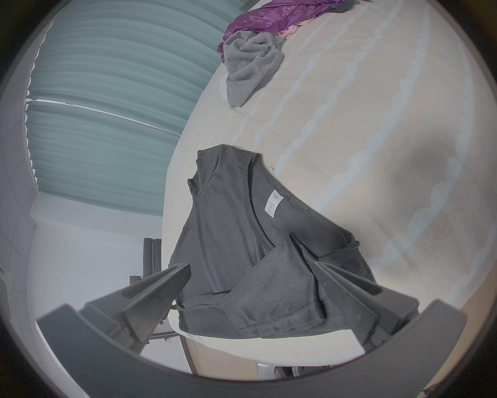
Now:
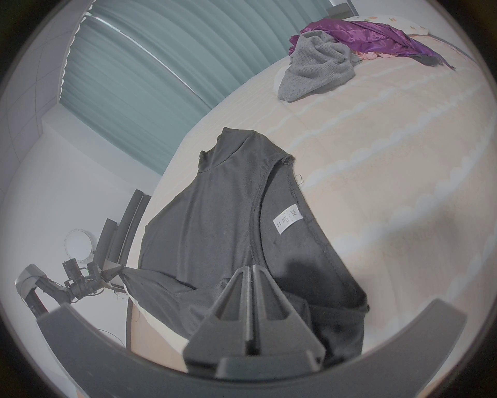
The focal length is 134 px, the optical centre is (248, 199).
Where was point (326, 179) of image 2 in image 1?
[290, 160]
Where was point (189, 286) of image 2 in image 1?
[225, 292]
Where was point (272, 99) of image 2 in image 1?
[226, 109]
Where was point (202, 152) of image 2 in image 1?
[189, 180]
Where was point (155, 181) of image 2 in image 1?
[157, 223]
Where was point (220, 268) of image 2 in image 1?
[242, 265]
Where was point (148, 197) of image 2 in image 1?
[158, 240]
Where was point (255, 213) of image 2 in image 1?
[249, 210]
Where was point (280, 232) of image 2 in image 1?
[273, 216]
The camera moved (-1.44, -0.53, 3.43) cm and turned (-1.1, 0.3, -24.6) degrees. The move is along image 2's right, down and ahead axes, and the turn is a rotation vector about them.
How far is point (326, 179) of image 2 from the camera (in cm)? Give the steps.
In image 1: (290, 160)
Lens distortion: too large to triangulate
Depth by eye ≈ 13.0 cm
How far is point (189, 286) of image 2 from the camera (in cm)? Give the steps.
In image 1: (225, 292)
Lens distortion: too large to triangulate
Depth by eye ≈ 17.5 cm
